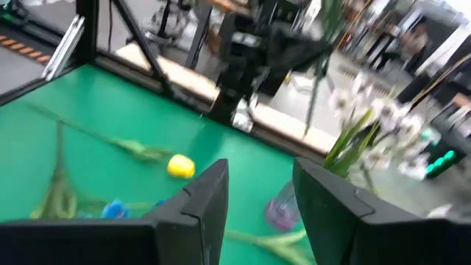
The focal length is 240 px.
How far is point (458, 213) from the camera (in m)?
2.48
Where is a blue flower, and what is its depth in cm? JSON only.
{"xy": [115, 210], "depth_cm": 34.5}
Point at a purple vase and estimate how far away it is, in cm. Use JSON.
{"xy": [282, 212], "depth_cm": 43.5}
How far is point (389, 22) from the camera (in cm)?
418.2
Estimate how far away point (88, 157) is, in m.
0.41
